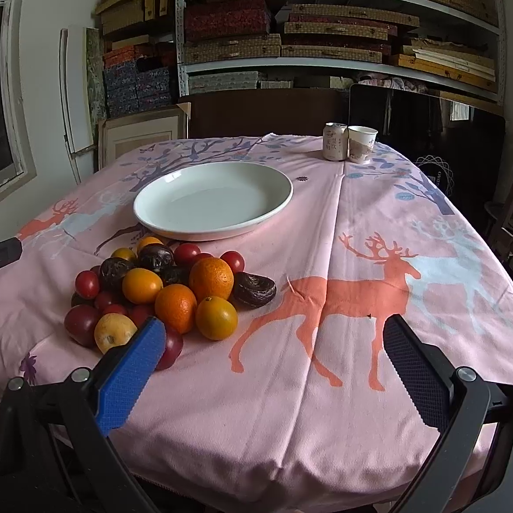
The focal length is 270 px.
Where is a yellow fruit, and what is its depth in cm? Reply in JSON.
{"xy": [216, 316], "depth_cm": 21.3}
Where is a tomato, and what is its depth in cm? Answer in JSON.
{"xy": [87, 286], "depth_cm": 22.2}
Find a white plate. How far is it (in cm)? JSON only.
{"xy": [209, 201], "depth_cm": 44.5}
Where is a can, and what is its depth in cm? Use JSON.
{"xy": [335, 136], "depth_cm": 60.8}
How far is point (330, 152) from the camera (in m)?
0.63
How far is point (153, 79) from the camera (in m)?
1.31
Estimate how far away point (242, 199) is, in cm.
44.7
